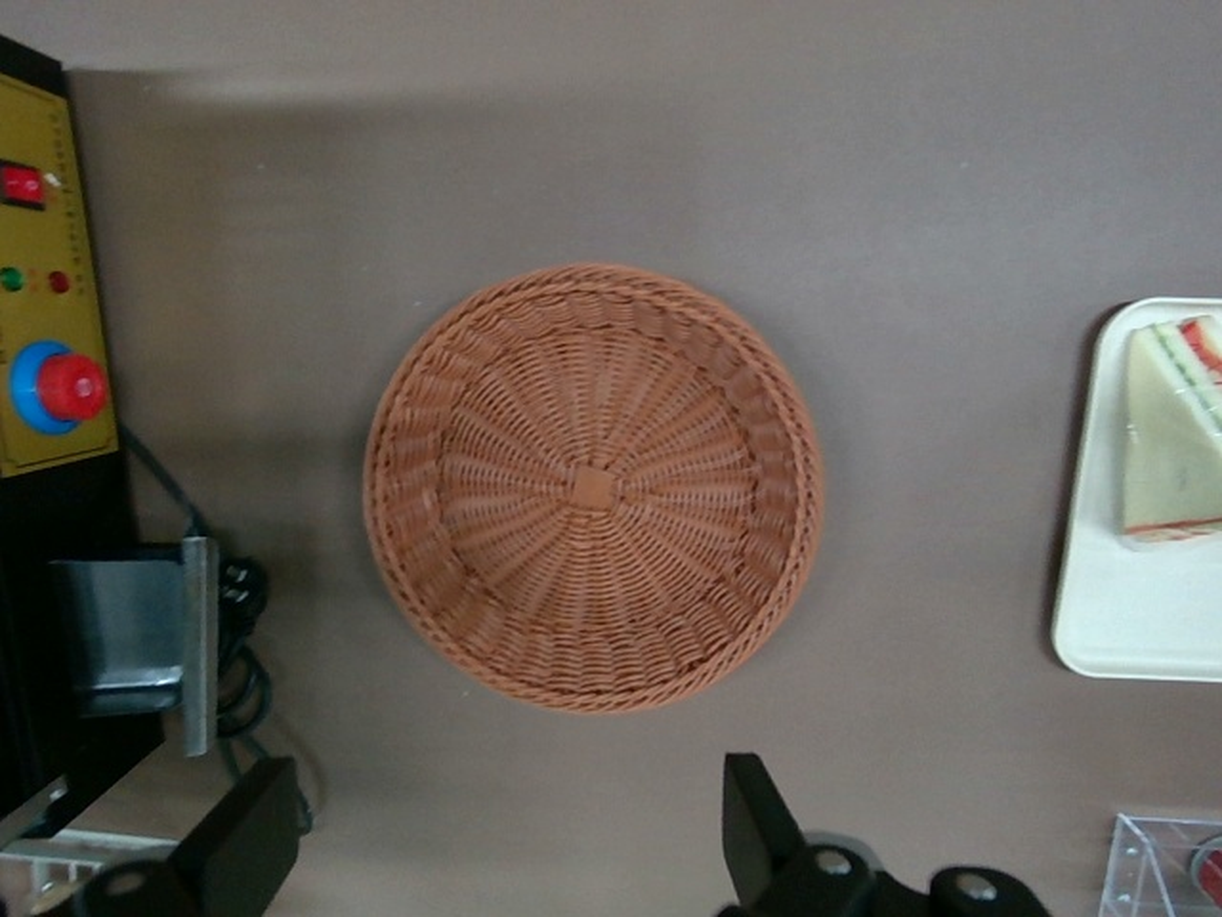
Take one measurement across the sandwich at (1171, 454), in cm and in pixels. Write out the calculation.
Actual size ≈ 14.4 cm
Endpoints: (1171, 321), (1171, 537)
Size in pixels = 537 - 321 = 216 px
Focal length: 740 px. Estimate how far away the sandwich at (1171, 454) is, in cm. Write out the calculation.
Distance from the camera = focal length * actual size / size in pixels = 740 * 14.4 / 216 = 49.3 cm
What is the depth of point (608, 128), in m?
0.478
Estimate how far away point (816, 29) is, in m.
0.462
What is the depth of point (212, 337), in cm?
51.5
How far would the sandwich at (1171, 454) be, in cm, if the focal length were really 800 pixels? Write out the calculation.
Distance from the camera = focal length * actual size / size in pixels = 800 * 14.4 / 216 = 53.3 cm
